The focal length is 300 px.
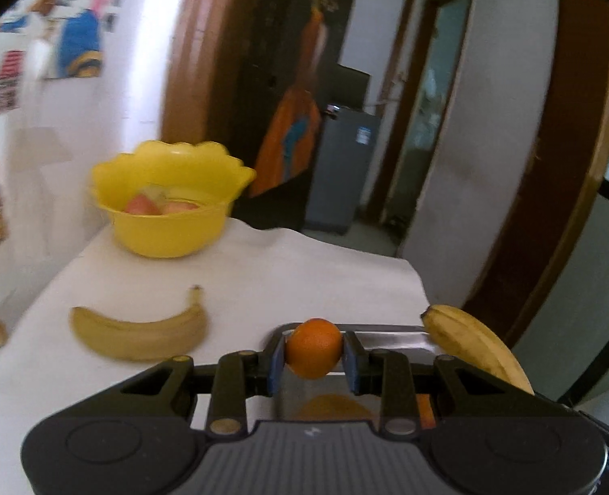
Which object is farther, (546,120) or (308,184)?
(308,184)

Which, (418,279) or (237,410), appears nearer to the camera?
(237,410)

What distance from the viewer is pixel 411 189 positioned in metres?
2.243

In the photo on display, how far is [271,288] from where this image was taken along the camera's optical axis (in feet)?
1.191

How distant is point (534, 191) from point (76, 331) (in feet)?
3.345

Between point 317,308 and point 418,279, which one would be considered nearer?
point 317,308

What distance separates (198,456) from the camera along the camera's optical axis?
4.5 centimetres

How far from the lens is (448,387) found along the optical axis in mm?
69

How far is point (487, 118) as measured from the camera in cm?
99.0

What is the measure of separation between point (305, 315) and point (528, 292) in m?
0.691

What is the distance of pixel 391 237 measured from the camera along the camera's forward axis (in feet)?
7.378

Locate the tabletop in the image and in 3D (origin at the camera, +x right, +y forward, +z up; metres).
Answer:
(302,270), at (-0.002, 0.411, -0.032)

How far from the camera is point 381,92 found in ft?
6.760

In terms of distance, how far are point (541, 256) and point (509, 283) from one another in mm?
145

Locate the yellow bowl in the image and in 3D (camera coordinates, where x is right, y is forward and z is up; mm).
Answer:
(169, 201), at (-200, 411, 70)

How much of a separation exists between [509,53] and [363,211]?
1.768 metres

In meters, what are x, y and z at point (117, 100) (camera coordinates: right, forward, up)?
(-0.292, 0.359, 0.235)

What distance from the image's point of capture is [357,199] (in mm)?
1975

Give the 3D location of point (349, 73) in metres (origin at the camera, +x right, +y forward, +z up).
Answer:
(0.315, 1.893, 1.267)

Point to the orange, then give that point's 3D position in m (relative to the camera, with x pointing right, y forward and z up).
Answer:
(313, 354), at (0.004, 0.140, -0.052)

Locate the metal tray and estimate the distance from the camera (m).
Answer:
[391, 341], 0.297 m
